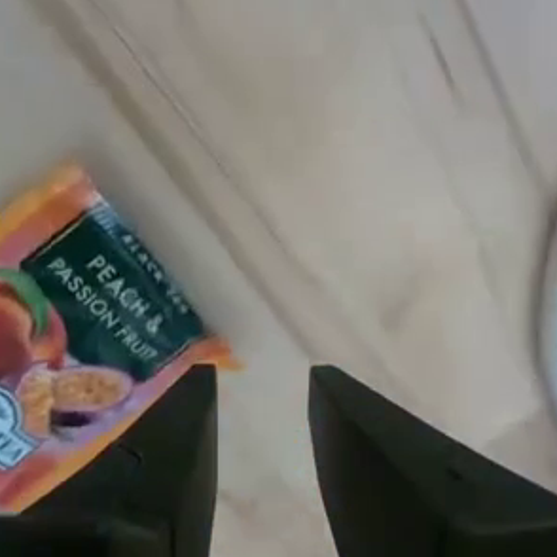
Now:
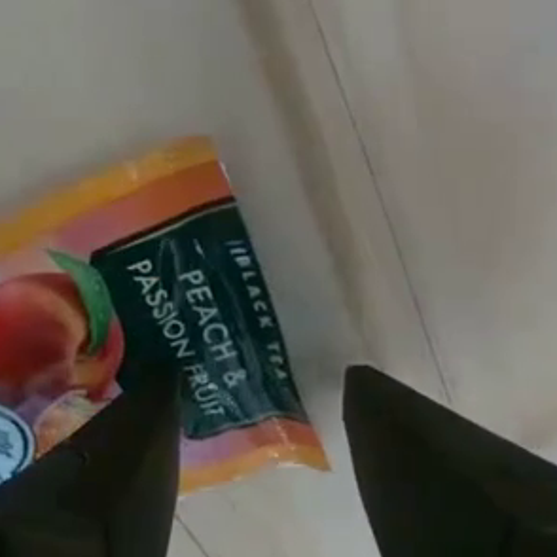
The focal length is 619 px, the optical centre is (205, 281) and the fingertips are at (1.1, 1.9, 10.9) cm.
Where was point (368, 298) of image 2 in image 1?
[239, 242]
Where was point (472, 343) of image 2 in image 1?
[322, 250]
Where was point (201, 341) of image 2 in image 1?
[121, 308]
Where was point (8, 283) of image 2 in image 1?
out of view
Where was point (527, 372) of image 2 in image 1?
[370, 261]
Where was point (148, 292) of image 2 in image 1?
[68, 281]
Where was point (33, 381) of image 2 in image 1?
[5, 362]
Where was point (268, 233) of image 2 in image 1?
[142, 207]
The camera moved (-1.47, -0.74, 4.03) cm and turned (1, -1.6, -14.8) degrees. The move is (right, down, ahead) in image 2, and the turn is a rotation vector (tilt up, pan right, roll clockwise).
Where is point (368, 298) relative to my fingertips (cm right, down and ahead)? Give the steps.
Same point in image 1: (239, 242)
Lens distortion: small
Without the rotation = (239, 242) rotated by (-1, 1.6, 14.8) degrees = (264, 265)
Shift in x = 264 - 368 = -104 px
Pixels from centre = 264 - 205 = 59 px
Depth = (focal length * move right - pixels from centre * move ahead) / shift = (619 * (-1.47) - 59 * 4.03) / (-104) = (-909.93 - 237.77) / (-104) = -1147.7 / (-104) = 11.0 cm
Right of the camera = (x - centre x) * depth / focal length = (368 - 205) * 11.0 / 619 = 2.9 cm
Down from the camera = (y - centre y) * depth / focal length = (298 - 281) * 11.0 / 619 = 0.3 cm
Offset = (right, down, depth) - fingertips = (2.9, 0.3, 11.0) - (1.1, 1.9, 10.9) = (1.8, -1.6, 0.1) cm
If I closed now, would that point be between the fingertips? maybe
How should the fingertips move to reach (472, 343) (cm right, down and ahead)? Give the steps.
Same point in image 1: (322, 250)
Lens distortion: small
Without the rotation = (322, 250) rotated by (-1, 1.6, 14.8) degrees = (342, 294)
Shift in x = 342 - 472 = -130 px
Pixels from centre = 342 - 205 = 137 px
Depth = (focal length * move right - pixels from centre * move ahead) / shift = (619 * (-1.47) - 137 * 4.03) / (-130) = (-909.93 - 552.11) / (-130) = -1462.04 / (-130) = 11.2 cm
Right of the camera = (x - centre x) * depth / focal length = (472 - 205) * 11.2 / 619 = 4.8 cm
Down from the camera = (y - centre y) * depth / focal length = (343 - 281) * 11.2 / 619 = 1.1 cm
Offset = (right, down, depth) - fingertips = (4.8, 1.1, 11.2) - (1.1, 1.9, 10.9) = (3.7, -0.8, 0.3) cm
If I closed now, would that point be between the fingertips? maybe
